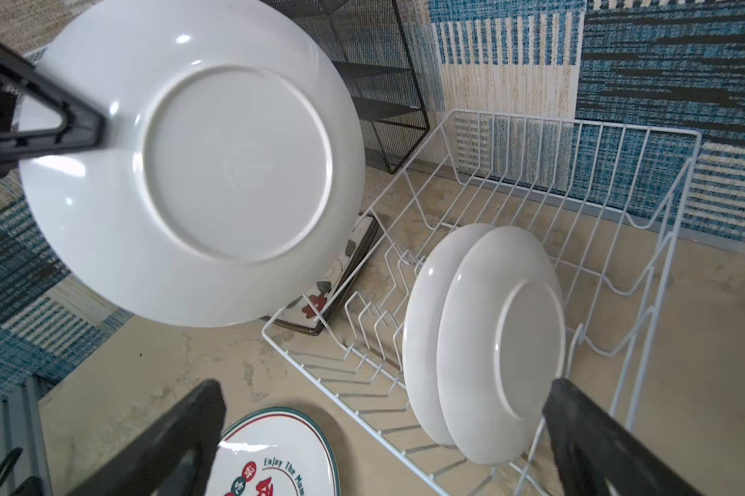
The horizontal offset in the image from the tool tip to the round white plate at pixel (199, 218) is 11.0cm left.
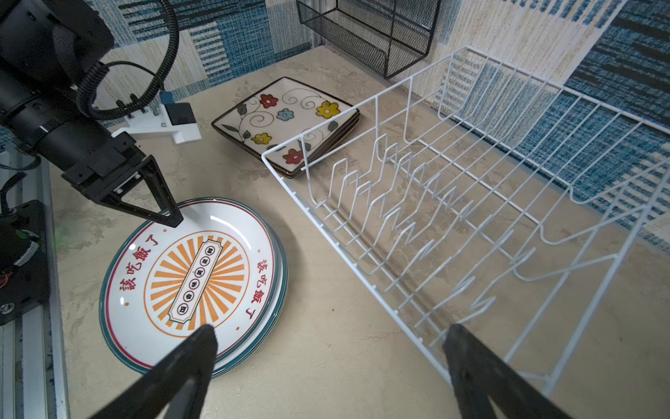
The horizontal offset in the image from the tool tip to the dish rack at pixel (459, 204) is 21.4cm right.
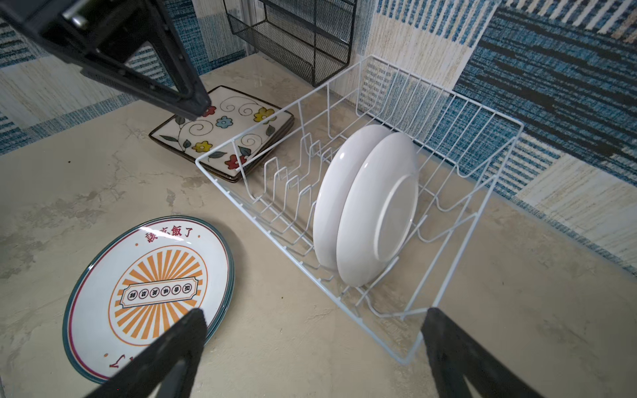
The horizontal offset in the image from the tool tip to the round plate at pixel (162, 271) is 23.1cm left.
